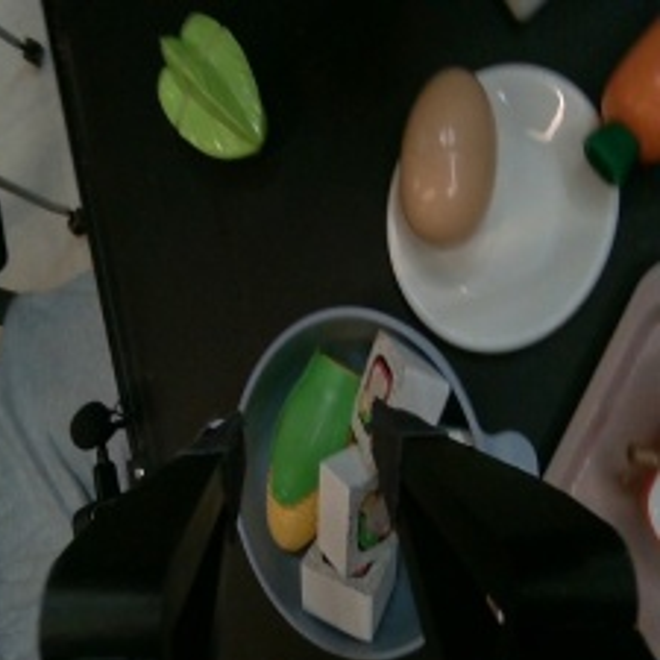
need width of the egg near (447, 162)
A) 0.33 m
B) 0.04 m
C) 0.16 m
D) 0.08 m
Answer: B)
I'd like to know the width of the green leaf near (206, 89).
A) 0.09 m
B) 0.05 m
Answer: B)
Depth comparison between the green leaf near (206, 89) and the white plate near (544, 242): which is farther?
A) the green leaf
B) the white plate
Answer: A)
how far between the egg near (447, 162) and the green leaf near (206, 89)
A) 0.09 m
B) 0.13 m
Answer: B)
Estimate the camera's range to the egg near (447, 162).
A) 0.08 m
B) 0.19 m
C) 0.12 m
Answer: B)
